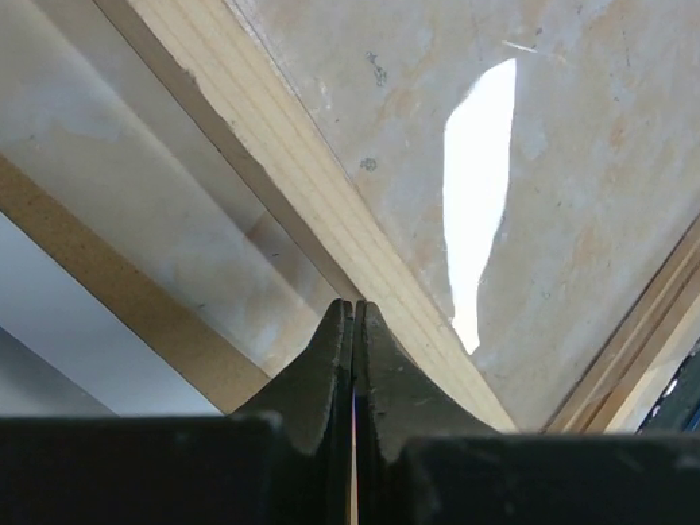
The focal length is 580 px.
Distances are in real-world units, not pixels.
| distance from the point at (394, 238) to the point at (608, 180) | 0.12 metres |
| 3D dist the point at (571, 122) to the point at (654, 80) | 0.06 metres |
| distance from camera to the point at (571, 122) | 0.21 metres |
